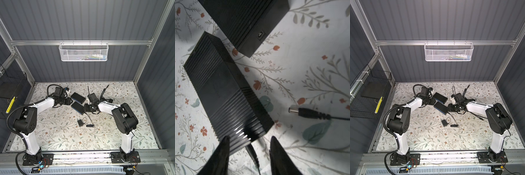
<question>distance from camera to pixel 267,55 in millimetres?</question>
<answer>120 mm, roughly.</answer>
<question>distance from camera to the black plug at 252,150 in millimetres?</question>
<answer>126 mm, roughly.</answer>
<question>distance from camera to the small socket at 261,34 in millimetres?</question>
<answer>109 mm, roughly.</answer>
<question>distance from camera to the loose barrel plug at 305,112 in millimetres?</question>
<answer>103 mm, roughly.</answer>
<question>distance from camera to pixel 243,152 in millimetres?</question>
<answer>137 mm, roughly.</answer>
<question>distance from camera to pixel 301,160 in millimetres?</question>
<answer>112 mm, roughly.</answer>
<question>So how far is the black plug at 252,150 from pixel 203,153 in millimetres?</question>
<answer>It's about 107 mm.</answer>
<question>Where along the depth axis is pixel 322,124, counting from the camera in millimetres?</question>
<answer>Somewhere near 104 mm.</answer>
